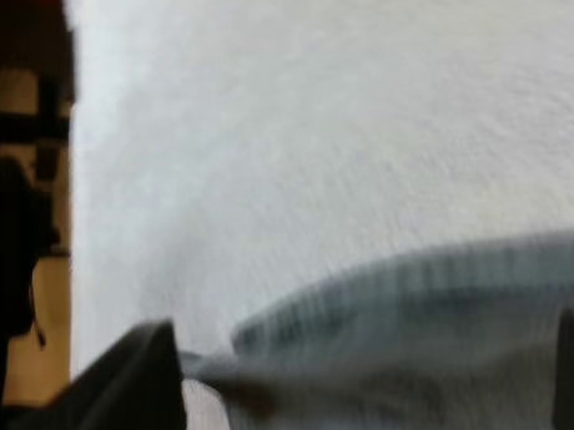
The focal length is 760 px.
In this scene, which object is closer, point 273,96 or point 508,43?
point 508,43

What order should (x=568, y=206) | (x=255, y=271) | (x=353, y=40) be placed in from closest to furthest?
(x=568, y=206)
(x=353, y=40)
(x=255, y=271)

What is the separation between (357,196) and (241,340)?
0.123m

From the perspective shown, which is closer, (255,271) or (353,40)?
(353,40)

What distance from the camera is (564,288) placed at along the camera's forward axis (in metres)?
0.208

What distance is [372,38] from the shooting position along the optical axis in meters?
0.291

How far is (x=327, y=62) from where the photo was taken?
32.0 centimetres

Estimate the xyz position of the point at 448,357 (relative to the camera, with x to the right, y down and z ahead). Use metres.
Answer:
(0.052, 0.046, 0.245)

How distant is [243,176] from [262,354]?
0.092 m

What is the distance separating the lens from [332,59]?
1.040ft

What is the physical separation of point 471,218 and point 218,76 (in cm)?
21.7

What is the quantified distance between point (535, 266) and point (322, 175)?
4.90 inches

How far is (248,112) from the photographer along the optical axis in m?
0.387

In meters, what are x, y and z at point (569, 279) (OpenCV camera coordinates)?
(0.078, 0.018, 0.206)

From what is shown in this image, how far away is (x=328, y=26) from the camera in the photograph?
12.56 inches

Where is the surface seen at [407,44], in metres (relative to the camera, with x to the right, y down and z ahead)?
(0.043, -0.062, 0.272)

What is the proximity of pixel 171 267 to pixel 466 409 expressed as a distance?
27.1 cm

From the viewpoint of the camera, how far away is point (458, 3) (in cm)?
24.8

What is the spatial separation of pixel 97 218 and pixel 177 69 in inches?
7.57

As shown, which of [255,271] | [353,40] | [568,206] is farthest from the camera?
[255,271]

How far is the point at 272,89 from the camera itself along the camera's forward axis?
14.33 inches

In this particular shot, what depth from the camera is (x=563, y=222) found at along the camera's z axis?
209mm

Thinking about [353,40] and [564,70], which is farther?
[353,40]
